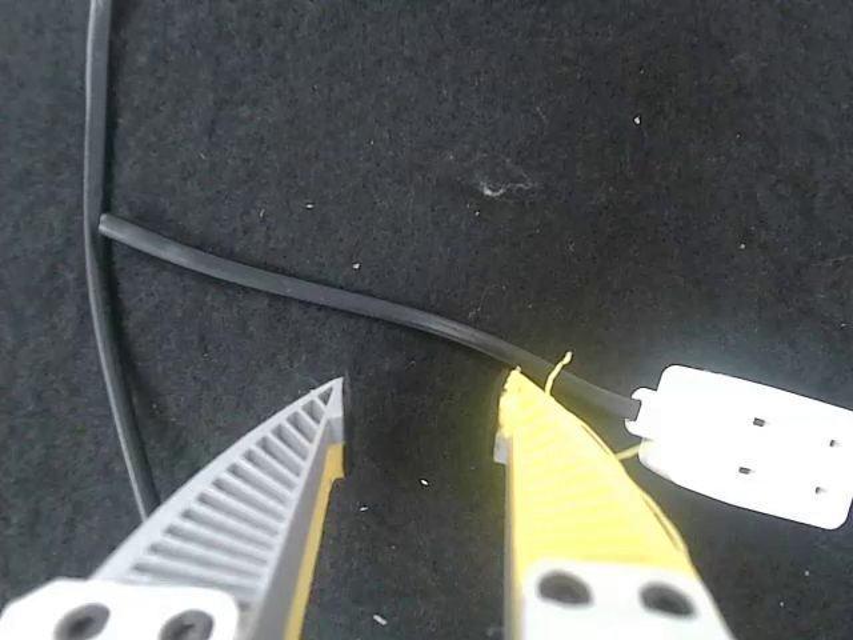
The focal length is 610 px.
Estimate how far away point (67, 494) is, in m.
0.14
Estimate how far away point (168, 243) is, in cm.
13.9
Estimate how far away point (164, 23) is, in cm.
14.1
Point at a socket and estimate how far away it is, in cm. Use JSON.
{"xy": [747, 447], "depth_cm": 14.2}
